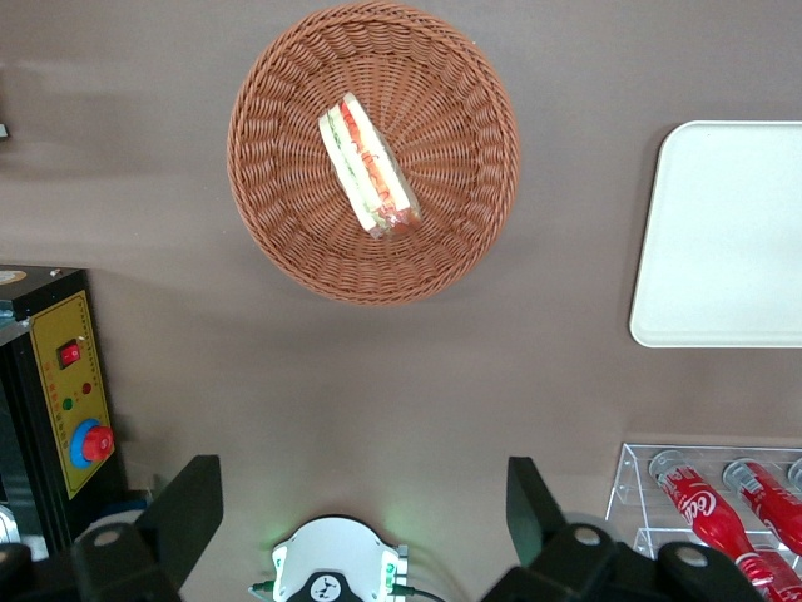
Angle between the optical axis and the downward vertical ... 20°
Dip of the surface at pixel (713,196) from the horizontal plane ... 1°
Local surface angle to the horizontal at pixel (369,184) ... 43°
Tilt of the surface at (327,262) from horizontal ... 54°
